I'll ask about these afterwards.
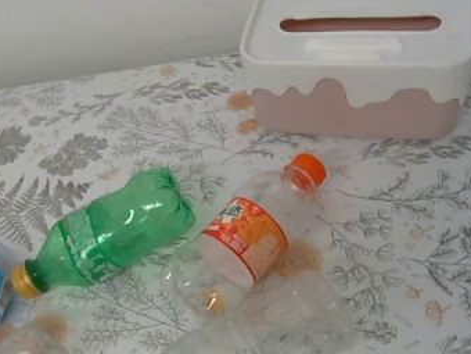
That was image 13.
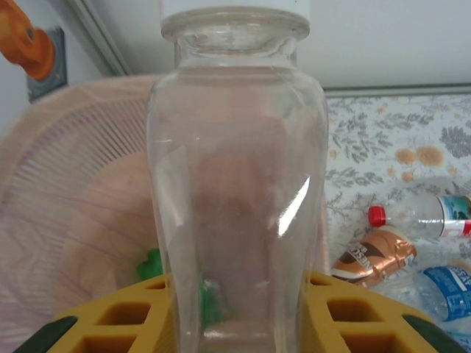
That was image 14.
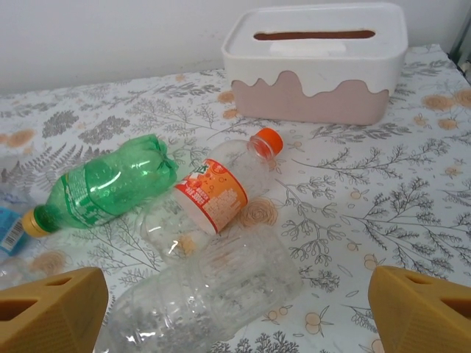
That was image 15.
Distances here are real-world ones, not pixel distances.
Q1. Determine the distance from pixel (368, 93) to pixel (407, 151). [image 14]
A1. About 140 millimeters.

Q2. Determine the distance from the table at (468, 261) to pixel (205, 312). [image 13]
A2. About 201 millimeters.

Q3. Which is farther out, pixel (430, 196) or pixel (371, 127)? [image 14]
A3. Pixel (371, 127).

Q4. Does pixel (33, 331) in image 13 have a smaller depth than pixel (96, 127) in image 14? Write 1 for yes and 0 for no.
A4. 0

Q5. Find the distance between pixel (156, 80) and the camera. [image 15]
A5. About 474 millimeters.

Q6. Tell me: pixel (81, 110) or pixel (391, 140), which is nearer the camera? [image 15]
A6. Pixel (391, 140).

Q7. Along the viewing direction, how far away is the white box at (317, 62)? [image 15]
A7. About 286 millimeters.

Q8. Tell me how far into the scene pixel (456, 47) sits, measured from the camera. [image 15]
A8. About 425 millimeters.

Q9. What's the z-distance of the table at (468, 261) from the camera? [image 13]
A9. About 418 millimeters.

